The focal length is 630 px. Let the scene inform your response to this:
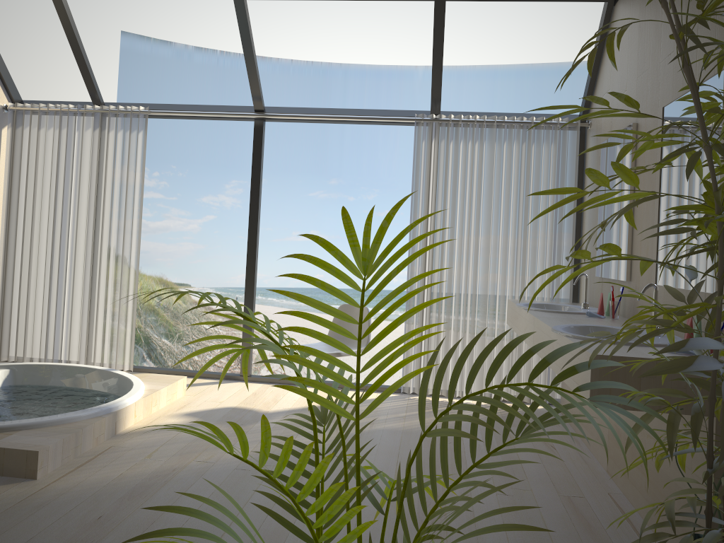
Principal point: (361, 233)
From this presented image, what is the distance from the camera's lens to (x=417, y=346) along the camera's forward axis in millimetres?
4650

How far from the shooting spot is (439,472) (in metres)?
3.09

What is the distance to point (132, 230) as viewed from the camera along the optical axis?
16.0 ft

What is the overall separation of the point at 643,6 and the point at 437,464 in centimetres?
269

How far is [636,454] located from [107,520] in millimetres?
2226

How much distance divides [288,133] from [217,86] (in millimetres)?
1954

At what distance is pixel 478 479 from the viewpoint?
3025 mm

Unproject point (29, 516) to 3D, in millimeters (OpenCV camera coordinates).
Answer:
(-1266, 1075, 2382)

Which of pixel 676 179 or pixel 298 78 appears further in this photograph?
pixel 298 78

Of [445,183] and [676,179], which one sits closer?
[676,179]

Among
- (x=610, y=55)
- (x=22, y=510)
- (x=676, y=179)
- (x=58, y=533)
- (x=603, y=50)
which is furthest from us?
(x=603, y=50)

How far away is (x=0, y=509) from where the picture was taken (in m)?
2.43

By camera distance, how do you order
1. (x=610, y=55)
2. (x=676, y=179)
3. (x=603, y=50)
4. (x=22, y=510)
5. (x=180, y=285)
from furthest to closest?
(x=180, y=285) > (x=603, y=50) > (x=676, y=179) > (x=22, y=510) > (x=610, y=55)

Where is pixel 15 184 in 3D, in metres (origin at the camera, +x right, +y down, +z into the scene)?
(-2.79, -0.39, 5.04)

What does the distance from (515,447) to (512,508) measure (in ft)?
9.82

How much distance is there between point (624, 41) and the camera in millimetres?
3750

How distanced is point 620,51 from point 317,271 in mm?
11768

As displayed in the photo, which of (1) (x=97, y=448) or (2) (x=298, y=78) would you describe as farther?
(2) (x=298, y=78)

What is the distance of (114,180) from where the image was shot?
4.90 m

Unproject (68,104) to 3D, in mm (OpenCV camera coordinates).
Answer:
(-2403, -1061, 5120)

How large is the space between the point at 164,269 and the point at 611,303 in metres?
12.3

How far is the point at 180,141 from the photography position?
14.4 meters

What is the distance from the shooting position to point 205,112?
483 centimetres
